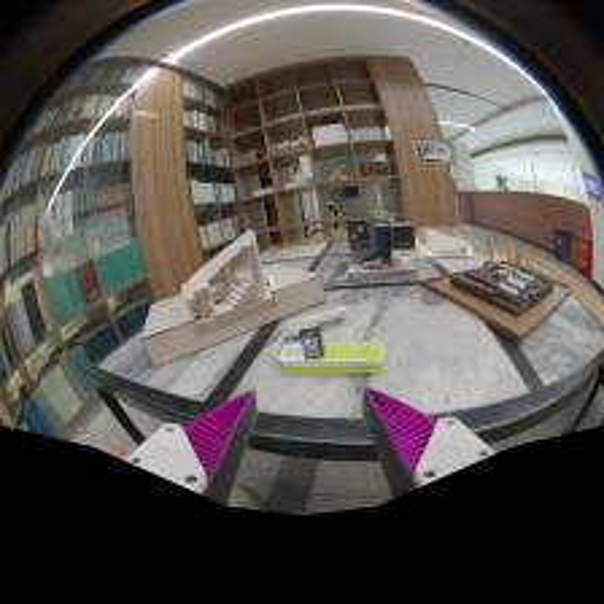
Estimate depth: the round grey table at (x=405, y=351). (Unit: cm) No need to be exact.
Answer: 43
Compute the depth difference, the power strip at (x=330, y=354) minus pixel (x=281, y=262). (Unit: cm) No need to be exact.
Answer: -98
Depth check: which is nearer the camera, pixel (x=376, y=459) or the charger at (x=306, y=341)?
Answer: pixel (x=376, y=459)
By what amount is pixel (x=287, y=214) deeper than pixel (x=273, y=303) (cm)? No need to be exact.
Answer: 269
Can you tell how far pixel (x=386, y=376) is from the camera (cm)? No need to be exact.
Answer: 38
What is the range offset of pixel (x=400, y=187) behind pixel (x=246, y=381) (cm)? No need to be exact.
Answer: 210
